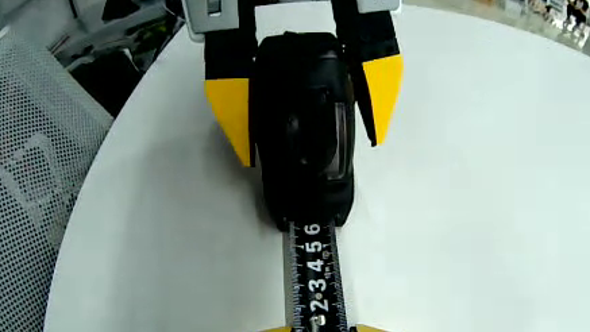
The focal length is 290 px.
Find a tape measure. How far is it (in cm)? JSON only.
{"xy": [322, 328], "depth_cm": 11.5}
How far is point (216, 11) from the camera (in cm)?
10.2
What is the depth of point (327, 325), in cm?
11.6
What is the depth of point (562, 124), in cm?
23.1
